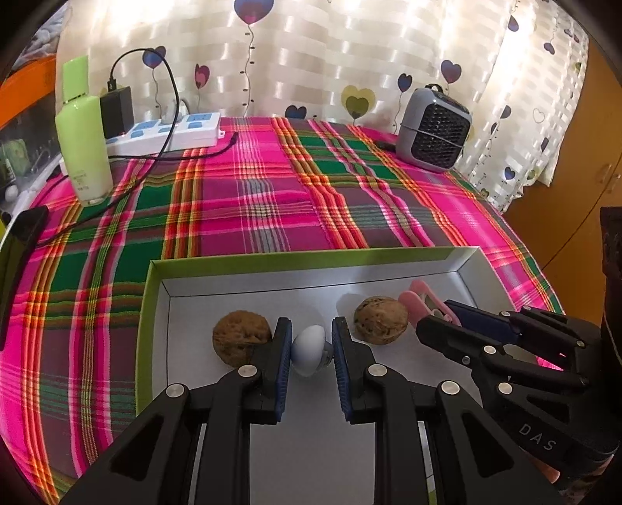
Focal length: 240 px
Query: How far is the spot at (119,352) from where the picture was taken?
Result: 10.0 centimeters.
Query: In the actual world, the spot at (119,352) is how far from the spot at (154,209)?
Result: 12.4 centimeters.
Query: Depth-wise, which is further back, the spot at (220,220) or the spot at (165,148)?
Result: The spot at (165,148).
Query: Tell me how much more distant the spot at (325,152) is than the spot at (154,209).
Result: 12.2 centimeters.
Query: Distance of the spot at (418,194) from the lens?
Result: 27.5 centimeters.
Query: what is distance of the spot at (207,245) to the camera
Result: 16.0 centimeters.
